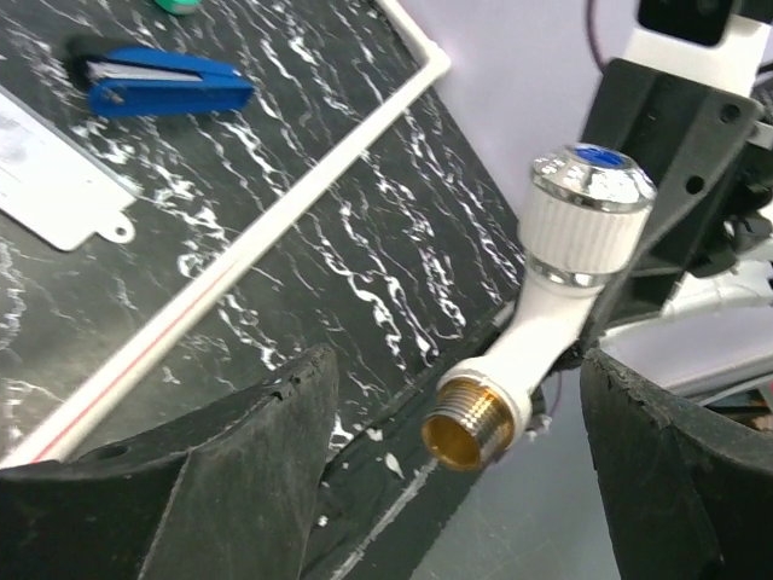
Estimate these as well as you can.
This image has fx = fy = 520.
Give me the width of the blue stapler, please.
[A] 5.8 centimeters
[B] 1.5 centimeters
[C] 2.9 centimeters
=> A
